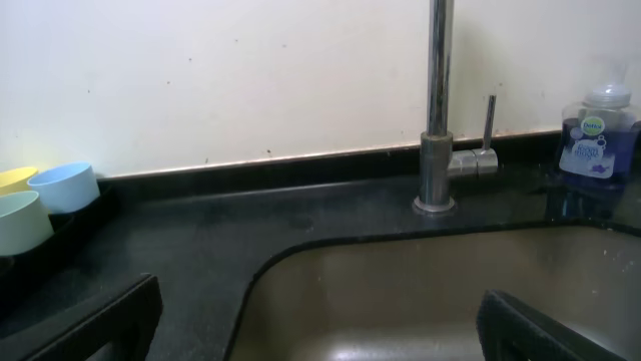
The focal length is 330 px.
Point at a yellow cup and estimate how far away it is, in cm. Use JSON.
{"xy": [14, 178], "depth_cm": 46.3}
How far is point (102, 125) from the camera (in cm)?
47.1
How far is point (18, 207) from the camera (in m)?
0.410
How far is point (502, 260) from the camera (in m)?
0.375
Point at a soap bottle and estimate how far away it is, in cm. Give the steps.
Position in the image: (602, 128)
Endpoints: (591, 192), (607, 81)
Size in pixels = √((607 − 591)² + (192 − 81)²) = 112 px
True size ≈ 13.7 cm
Distance = focal length × true size ÷ size in pixels = 330 × 13.7 ÷ 112 = 40.4 cm
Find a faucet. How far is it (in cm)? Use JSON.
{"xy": [444, 164], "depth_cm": 37.5}
